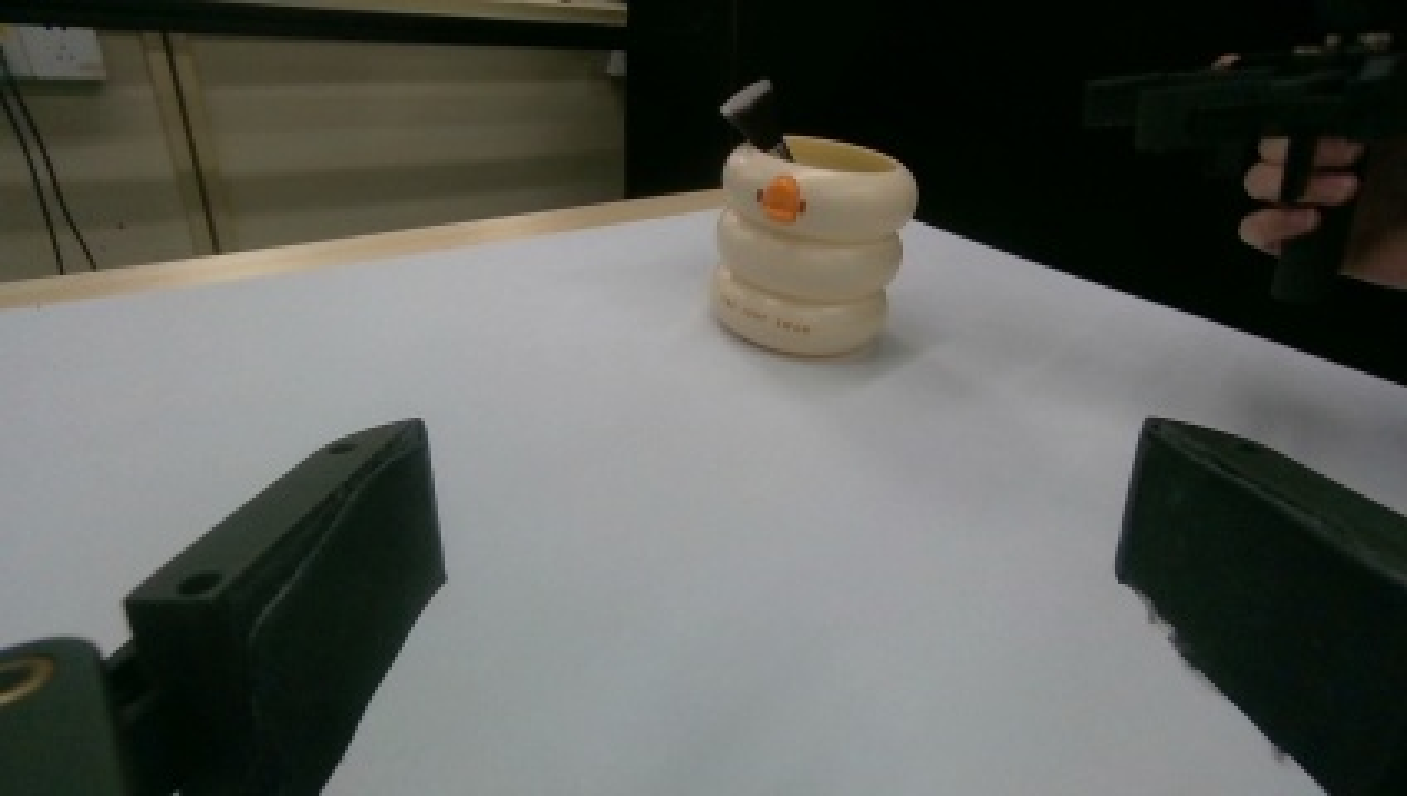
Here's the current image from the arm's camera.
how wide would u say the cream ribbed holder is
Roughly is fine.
approximately 10 cm
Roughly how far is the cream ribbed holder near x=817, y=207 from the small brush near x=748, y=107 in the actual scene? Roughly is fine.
approximately 6 cm
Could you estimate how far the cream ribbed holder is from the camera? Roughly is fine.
approximately 34 cm
